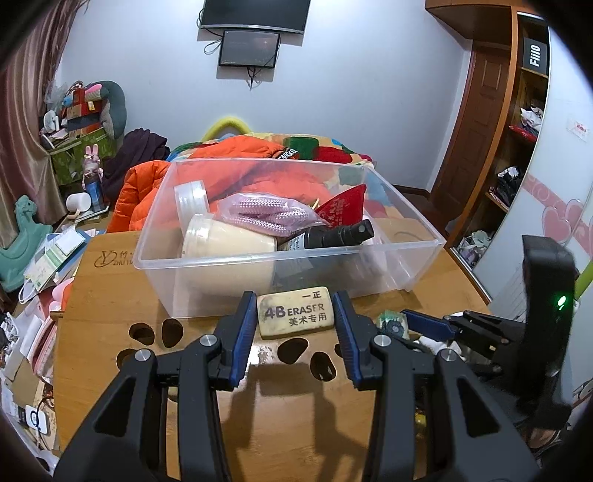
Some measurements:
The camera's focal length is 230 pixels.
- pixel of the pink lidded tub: no pink lidded tub in view
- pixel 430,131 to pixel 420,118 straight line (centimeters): 21.0
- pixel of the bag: 267,211
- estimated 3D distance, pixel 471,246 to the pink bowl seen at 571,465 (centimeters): not in the image
